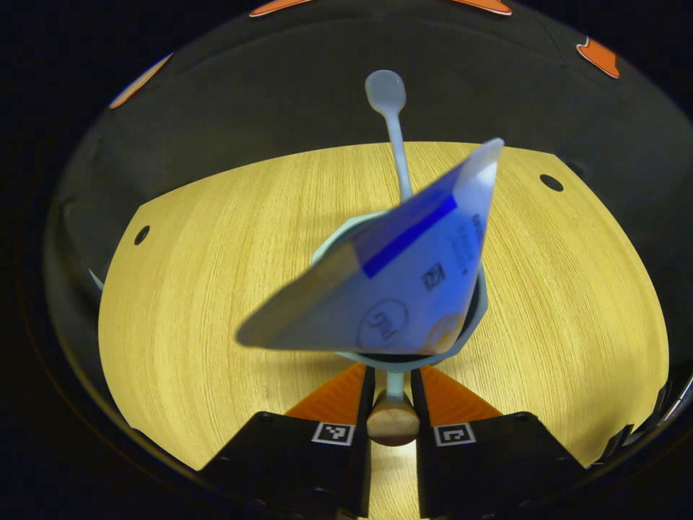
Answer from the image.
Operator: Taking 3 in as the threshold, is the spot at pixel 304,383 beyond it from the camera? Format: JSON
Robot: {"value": true}
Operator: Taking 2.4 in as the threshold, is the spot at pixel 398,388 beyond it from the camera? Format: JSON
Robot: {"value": true}
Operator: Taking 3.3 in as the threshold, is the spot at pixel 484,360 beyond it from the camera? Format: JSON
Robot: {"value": true}
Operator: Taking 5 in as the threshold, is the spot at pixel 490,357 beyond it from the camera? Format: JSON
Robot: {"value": true}
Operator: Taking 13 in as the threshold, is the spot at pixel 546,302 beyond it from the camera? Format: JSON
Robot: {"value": false}
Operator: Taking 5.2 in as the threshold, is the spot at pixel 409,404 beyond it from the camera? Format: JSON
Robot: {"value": false}
